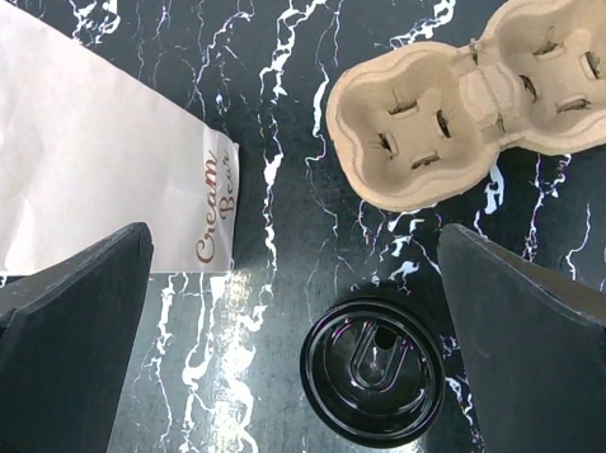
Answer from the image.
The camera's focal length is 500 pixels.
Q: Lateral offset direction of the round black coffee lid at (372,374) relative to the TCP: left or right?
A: With the gripper as reference, the round black coffee lid at (372,374) sits to the right.
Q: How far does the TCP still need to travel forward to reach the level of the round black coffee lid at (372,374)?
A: Counting only the direction the gripper points, the round black coffee lid at (372,374) is ahead of the jaw tips by 2.2 centimeters.
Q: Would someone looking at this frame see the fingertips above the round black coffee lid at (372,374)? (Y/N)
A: Y.
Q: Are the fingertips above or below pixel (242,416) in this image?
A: In the image, the fingertips are above pixel (242,416).
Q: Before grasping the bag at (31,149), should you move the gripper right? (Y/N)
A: N
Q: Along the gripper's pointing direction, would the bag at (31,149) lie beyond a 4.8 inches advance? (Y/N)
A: N
